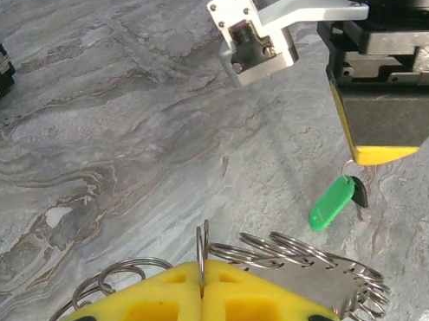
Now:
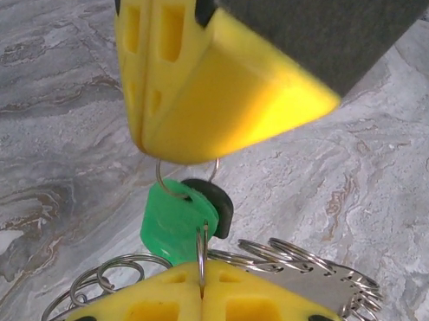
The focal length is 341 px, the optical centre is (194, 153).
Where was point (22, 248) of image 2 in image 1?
[71, 222]
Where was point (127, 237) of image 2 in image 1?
[165, 210]
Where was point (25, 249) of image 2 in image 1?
[74, 223]
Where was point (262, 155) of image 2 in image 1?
[291, 131]
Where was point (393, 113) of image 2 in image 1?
hidden
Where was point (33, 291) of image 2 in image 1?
[83, 258]
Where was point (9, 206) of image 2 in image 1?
[58, 186]
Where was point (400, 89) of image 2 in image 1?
out of view
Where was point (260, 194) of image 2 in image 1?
[291, 167]
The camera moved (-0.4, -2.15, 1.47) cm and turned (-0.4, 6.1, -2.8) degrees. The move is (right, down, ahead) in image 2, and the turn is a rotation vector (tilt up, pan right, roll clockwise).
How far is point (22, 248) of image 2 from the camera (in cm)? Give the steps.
In image 1: (71, 222)
Lens distortion: small
With the camera's turn undone = (71, 222) rotated by (0.4, -6.1, 2.8) degrees = (25, 215)
Parallax in y = 215 - 248 = -33 px
Pixels from centre = 215 - 153 = 62 px
Depth = (focal length * move down - pixels from centre * move ahead) / parallax = (341 * (-2.15) - 62 * 1.47) / (-33) = (-733.15 - 91.14) / (-33) = -824.29 / (-33) = 25.0 cm
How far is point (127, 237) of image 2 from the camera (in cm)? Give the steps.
In image 1: (165, 210)
Lens distortion: small
With the camera's turn undone = (165, 210) rotated by (0.4, -6.1, 2.8) degrees = (125, 206)
Parallax in y = 206 - 237 = -31 px
Pixels from centre = 206 - 153 = 53 px
Depth = (focal length * move down - pixels from centre * move ahead) / parallax = (341 * (-2.15) - 53 * 1.47) / (-31) = (-733.15 - 77.91) / (-31) = -811.06 / (-31) = 26.2 cm
